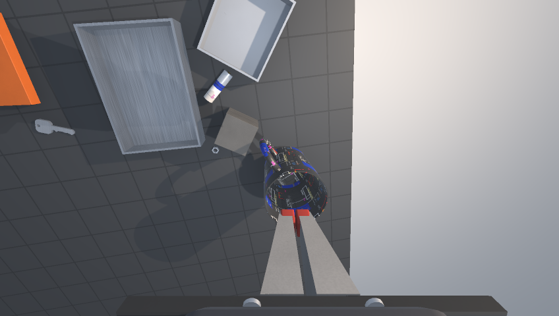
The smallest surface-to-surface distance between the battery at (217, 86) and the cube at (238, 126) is 24 millimeters.
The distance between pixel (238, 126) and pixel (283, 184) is 147 millimeters.
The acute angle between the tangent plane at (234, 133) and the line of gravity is 90 degrees.
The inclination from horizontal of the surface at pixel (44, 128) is 0 degrees.
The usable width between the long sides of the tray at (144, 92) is 106 millimeters.
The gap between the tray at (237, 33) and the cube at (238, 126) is 54 millimeters.
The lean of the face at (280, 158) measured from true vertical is 3 degrees.
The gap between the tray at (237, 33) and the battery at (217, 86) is 7 millimeters.
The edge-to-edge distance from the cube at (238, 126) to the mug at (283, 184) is 9 millimeters.
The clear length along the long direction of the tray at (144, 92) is 158 millimeters.
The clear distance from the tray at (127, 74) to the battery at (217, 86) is 13 millimeters.
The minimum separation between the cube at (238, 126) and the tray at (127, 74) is 23 millimeters.
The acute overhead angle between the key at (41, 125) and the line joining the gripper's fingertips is 15 degrees.
